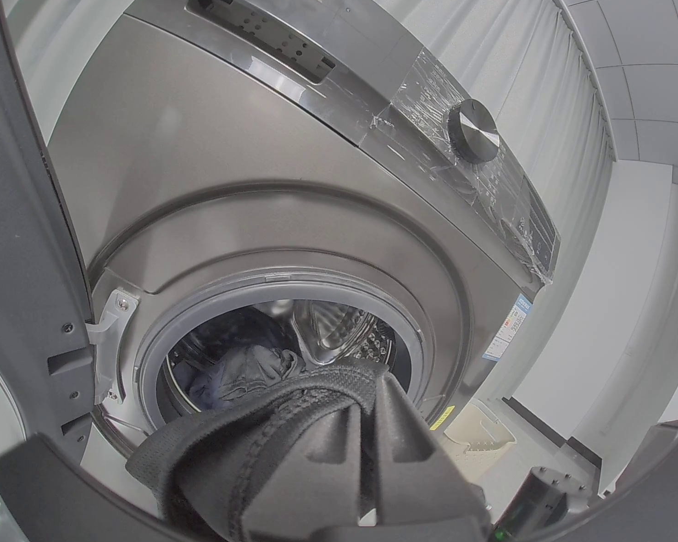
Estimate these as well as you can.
depth check: the surface at (168, 147) beyond the surface at (530, 332)? Return a boolean.

false

depth check: the surface at (202, 163) beyond the surface at (349, 264)? Return a boolean.

false

depth check: the surface at (313, 290) beyond the surface at (223, 193)? Return a boolean.

true

Between the surface at (530, 332) and the surface at (349, 264), how far is it? Use metres.

2.119 m

